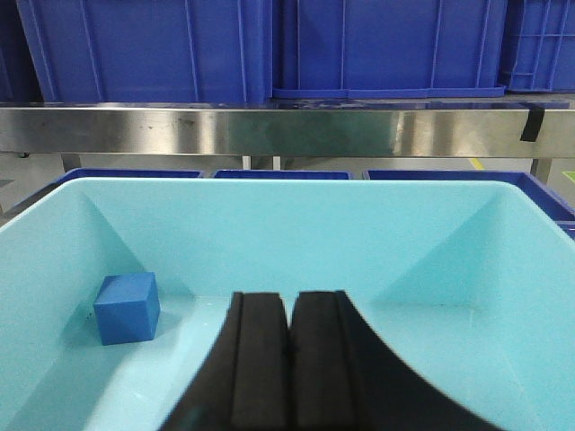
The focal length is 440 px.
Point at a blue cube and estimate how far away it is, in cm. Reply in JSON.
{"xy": [126, 308], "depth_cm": 30.2}
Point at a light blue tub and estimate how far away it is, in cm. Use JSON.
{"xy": [270, 215], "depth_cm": 33.1}
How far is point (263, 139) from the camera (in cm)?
54.1
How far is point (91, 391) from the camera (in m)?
0.28
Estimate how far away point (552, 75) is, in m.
0.68
